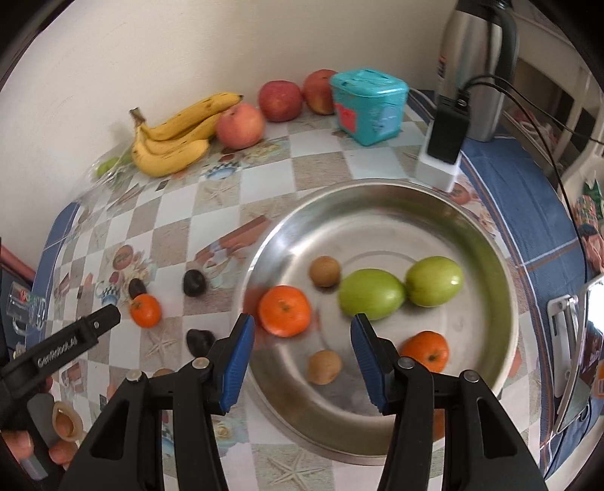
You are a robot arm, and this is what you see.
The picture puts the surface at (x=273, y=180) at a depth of 264 millimeters.
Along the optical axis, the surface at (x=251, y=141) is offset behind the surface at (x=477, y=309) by 135 millimeters.
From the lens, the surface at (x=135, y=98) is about 291 millimeters away.
